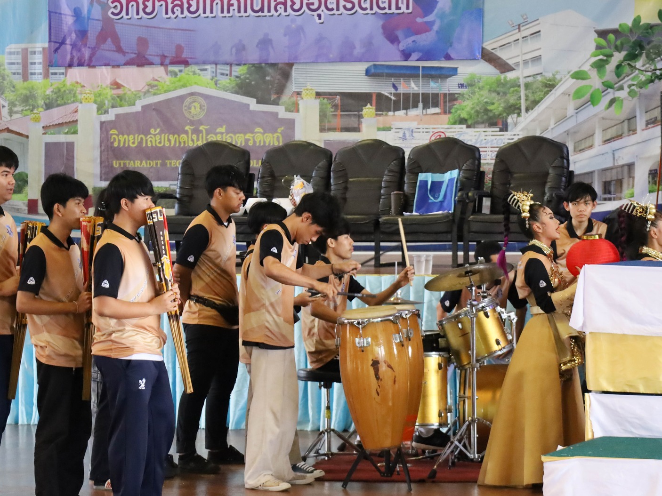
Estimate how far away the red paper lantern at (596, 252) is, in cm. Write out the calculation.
Edge pixels: (566, 266), (617, 248)
Real span ≈ 24.1 cm
Span in the image = √((617 - 566)² + (266 - 248)²) = 54 px
Focal length ≈ 2130 px
Depth = focal length · real span / span in the image = 2130 · 24.1 / 54 = 950.6 cm
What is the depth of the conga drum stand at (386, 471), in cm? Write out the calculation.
Edge pixels: (342, 484), (411, 487)
Real span ≈ 35.2 cm
Span in the image = √((411 - 342)² + (487 - 484)²) = 69 px
Depth = focal length · real span / span in the image = 2130 · 35.2 / 69 = 1086.6 cm
